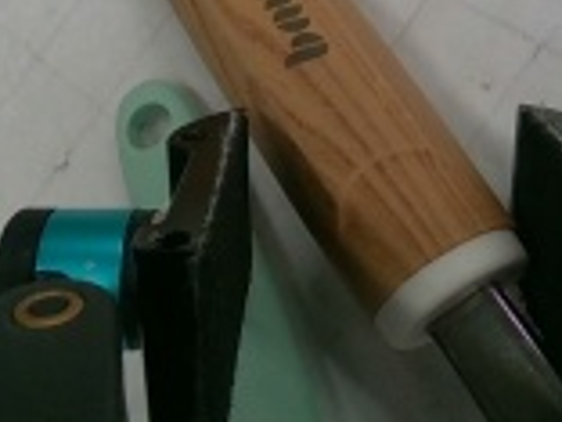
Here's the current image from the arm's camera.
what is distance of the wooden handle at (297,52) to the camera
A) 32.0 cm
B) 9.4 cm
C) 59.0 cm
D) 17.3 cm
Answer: B)
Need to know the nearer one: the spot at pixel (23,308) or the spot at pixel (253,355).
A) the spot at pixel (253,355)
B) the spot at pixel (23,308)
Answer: B)
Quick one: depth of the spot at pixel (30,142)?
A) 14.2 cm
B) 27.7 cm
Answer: A)
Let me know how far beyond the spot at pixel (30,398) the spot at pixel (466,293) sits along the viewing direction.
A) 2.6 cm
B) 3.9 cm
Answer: A)
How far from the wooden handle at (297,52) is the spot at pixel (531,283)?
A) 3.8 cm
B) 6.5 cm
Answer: A)
